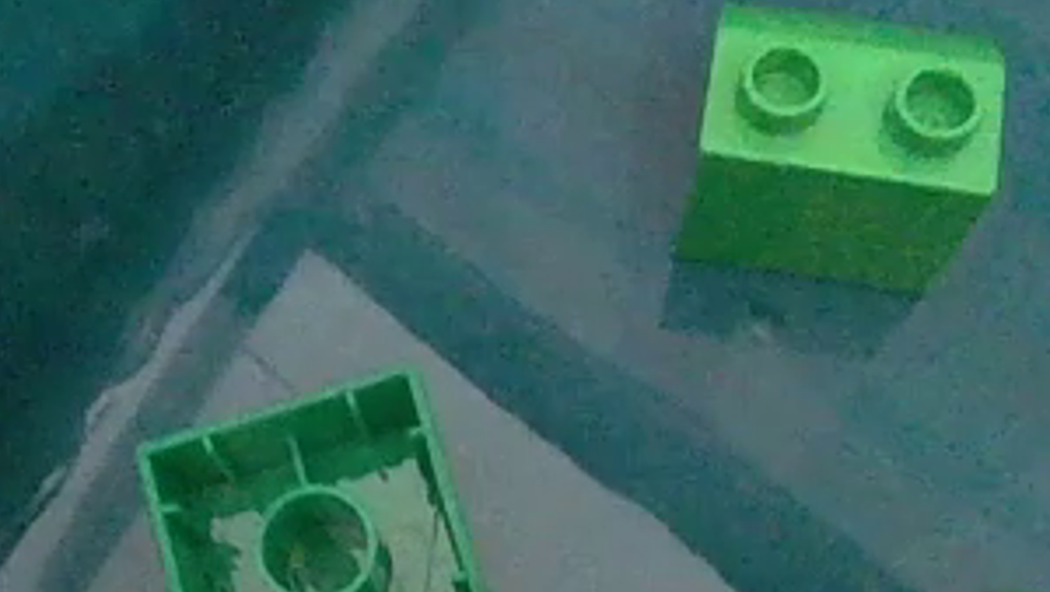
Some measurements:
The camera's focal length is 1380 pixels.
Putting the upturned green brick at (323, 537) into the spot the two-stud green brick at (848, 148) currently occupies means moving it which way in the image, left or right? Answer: right
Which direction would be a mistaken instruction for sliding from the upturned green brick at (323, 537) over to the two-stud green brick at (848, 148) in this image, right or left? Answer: left
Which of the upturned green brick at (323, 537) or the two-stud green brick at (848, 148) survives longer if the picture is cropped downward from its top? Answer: the upturned green brick
